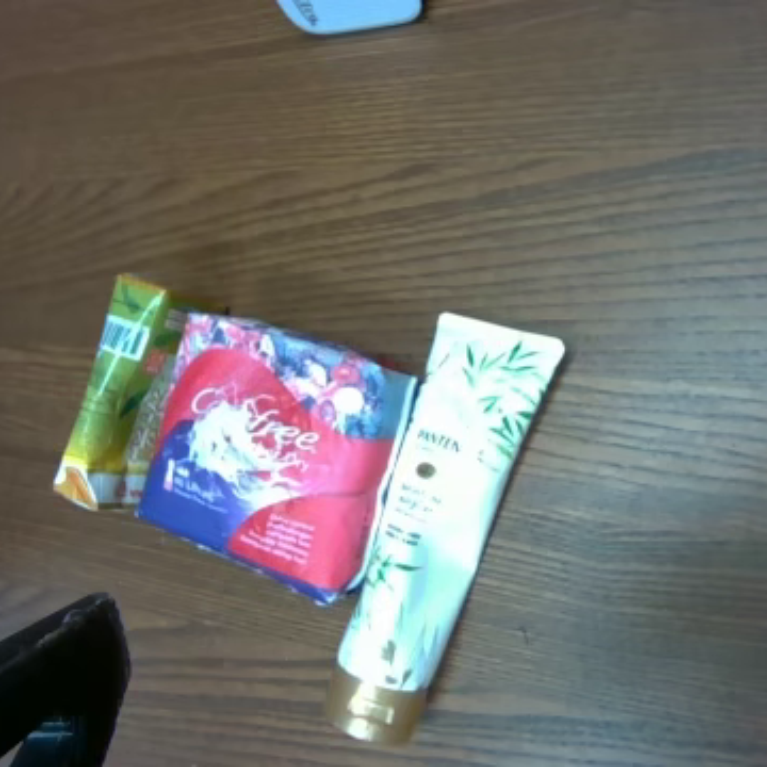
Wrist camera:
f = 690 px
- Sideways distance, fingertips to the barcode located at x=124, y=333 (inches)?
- Left: 7 inches.
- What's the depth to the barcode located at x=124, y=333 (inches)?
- ~15 inches.
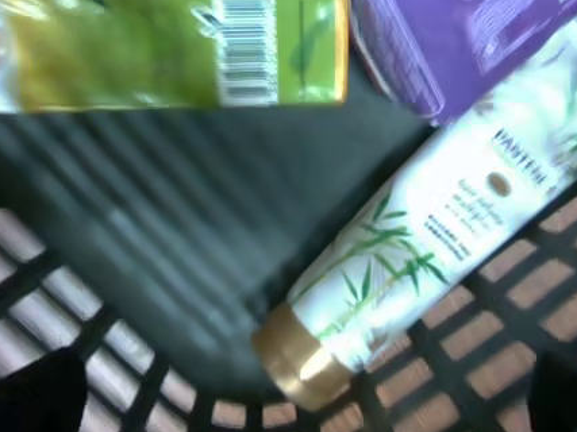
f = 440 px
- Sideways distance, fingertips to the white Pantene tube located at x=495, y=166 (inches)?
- Right: 4 inches.
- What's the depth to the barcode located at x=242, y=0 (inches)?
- ~6 inches.
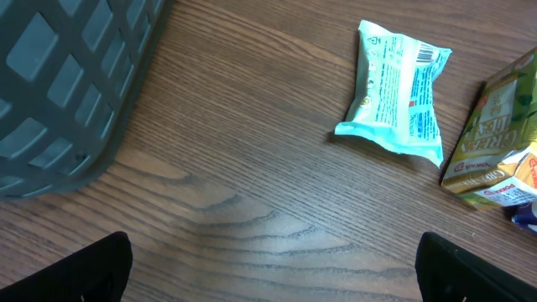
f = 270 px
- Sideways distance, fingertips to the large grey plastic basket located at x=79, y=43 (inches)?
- Left: 3 inches.
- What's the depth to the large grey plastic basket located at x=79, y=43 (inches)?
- ~5 inches.
